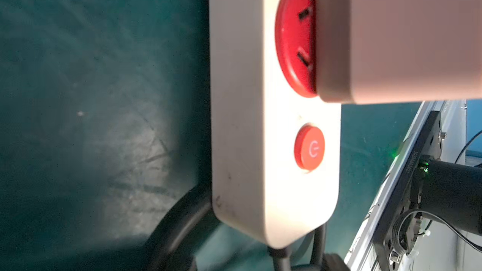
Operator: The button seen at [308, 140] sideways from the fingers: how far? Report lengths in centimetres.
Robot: 1.7 to the right
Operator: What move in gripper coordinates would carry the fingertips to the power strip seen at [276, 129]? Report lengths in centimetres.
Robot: 0.5 to the right, then 4.7 up, then 0.6 forward
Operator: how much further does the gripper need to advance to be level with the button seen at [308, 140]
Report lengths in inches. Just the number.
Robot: 0.5
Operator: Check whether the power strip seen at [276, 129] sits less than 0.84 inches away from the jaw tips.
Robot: no
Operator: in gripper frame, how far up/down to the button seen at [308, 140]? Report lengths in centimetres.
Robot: 4.0 up
